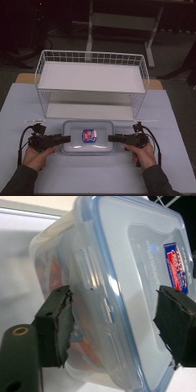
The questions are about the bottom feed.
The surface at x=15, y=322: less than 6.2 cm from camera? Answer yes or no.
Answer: no
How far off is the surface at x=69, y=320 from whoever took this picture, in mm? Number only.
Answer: 92
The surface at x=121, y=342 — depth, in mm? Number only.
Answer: 86
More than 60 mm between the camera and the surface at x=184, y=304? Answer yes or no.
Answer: yes
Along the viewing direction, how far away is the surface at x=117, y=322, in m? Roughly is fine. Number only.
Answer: 0.08
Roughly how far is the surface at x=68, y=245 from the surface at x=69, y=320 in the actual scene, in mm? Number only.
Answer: 39
